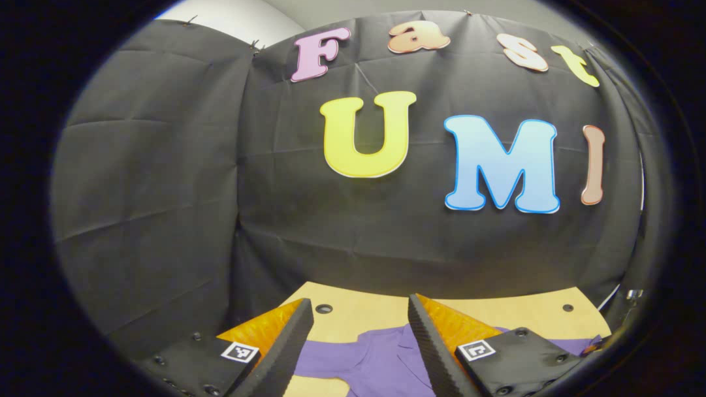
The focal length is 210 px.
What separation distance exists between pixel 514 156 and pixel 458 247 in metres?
0.384

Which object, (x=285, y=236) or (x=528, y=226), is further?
(x=285, y=236)

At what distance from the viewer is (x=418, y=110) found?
64.0cm

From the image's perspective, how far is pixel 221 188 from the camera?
36.08 inches

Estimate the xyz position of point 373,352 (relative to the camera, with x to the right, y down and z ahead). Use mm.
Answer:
(49, 465, 410)

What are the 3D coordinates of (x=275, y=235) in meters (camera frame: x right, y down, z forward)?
(-0.343, 0.181, 0.861)

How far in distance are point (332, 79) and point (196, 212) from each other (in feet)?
3.017

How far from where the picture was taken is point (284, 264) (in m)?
0.854

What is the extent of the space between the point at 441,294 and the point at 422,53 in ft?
3.461

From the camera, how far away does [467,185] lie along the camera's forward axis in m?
0.576

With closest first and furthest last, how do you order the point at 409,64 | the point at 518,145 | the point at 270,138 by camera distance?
the point at 518,145, the point at 409,64, the point at 270,138

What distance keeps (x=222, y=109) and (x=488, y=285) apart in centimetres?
153.6

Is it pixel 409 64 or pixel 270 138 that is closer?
pixel 409 64

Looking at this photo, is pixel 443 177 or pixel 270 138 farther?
pixel 270 138

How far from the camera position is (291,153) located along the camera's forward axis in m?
0.835

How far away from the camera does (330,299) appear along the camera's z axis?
67.9cm

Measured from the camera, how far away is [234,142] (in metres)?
0.983

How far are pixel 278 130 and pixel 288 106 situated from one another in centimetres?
13.8

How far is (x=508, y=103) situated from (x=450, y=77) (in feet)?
0.751

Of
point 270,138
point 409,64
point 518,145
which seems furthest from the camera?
point 270,138

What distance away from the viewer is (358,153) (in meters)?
0.721

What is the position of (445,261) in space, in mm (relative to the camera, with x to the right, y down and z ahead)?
(309, 238, 619)

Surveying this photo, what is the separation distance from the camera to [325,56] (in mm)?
785
